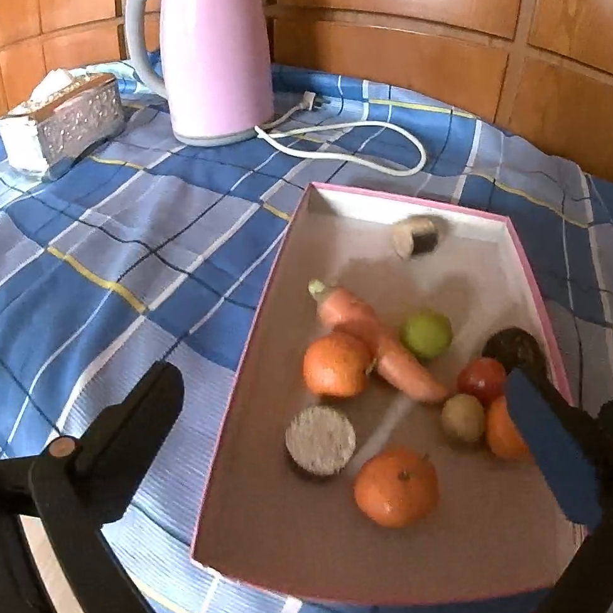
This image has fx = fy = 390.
the green fruit at (428, 333) est. width: 30 millimeters
direct distance the dark round fruit at (514, 347)–the silver tissue box at (62, 124): 547 millimeters
the kiwi at (464, 417) camera distance: 186 millimeters
depth reading for the carrot at (379, 344): 214 millimeters
Euclidean the green fruit at (428, 333)–the carrot at (379, 344): 31 millimeters
